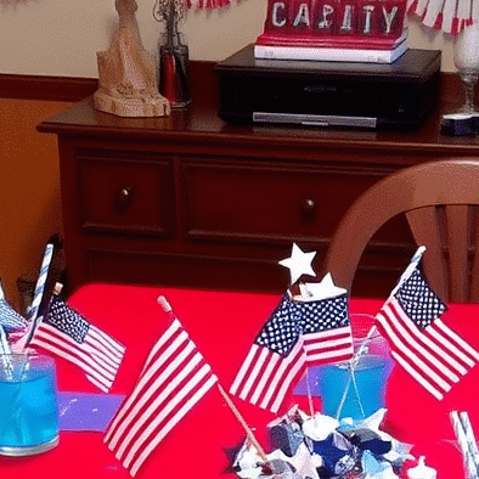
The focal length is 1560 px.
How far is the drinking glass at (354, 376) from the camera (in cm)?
187.8
